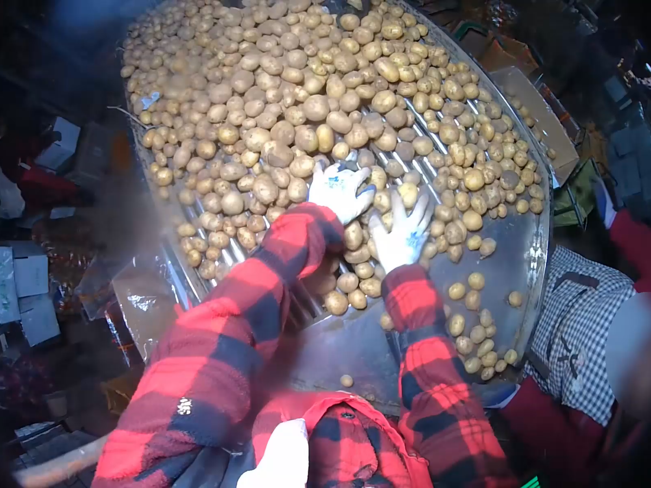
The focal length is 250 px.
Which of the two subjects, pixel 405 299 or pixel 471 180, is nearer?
pixel 405 299

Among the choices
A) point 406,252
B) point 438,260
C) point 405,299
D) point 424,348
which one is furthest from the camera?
point 438,260

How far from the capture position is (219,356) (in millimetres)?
196

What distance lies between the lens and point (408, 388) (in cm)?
29.2

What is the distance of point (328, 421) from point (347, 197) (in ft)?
1.149

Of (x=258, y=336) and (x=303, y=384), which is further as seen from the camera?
(x=303, y=384)

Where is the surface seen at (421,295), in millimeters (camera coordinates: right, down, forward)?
(152, 80, 367)

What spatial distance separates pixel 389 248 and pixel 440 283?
0.206 m

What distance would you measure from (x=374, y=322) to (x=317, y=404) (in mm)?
339

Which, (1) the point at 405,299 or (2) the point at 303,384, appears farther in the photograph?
(2) the point at 303,384

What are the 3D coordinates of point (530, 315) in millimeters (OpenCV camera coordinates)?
(563, 195, 493)

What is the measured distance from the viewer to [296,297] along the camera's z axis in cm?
55.7

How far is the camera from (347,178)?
1.454 ft

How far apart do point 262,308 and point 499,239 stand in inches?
22.78

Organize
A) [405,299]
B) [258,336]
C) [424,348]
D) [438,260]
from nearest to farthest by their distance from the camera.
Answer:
1. [258,336]
2. [424,348]
3. [405,299]
4. [438,260]

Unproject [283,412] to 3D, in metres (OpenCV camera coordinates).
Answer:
(-0.042, 0.183, 0.224)

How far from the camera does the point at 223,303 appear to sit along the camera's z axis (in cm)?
24.5

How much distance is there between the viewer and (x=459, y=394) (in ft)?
0.782

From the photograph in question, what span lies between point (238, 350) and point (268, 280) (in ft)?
0.333

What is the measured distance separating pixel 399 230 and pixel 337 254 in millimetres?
143

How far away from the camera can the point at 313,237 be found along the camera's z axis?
1.162ft

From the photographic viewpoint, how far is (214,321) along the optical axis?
0.779 feet

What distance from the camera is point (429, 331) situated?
13.16 inches
